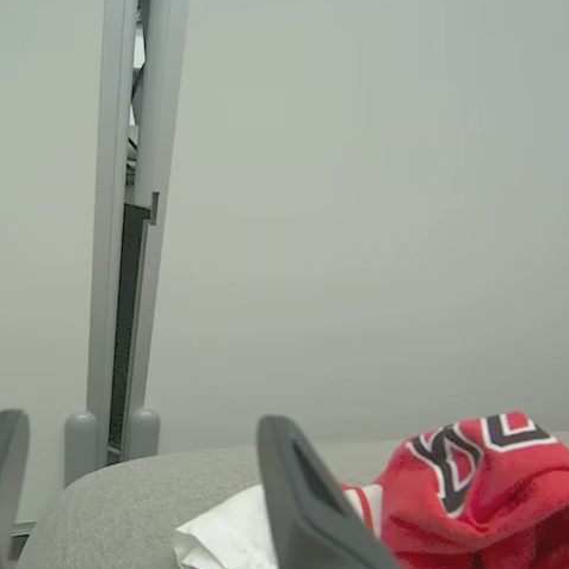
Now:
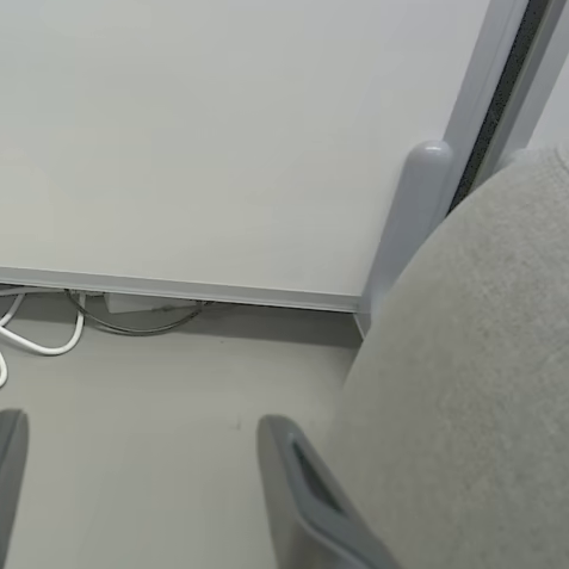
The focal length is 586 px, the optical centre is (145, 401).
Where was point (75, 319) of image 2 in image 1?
out of view
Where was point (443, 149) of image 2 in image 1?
[88, 417]
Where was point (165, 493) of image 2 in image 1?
out of view
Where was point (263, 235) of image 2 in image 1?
out of view
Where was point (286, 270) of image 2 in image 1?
hidden
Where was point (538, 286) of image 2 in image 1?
out of view
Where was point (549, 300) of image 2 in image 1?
out of view
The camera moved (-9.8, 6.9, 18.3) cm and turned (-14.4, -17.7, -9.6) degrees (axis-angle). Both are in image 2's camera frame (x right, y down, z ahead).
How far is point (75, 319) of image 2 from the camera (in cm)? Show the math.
Same point in image 1: out of view, so can't triangulate
Depth ≈ 69.9 cm
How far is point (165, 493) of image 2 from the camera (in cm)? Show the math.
Same point in image 1: out of view, so can't triangulate
Depth ≈ 51.8 cm
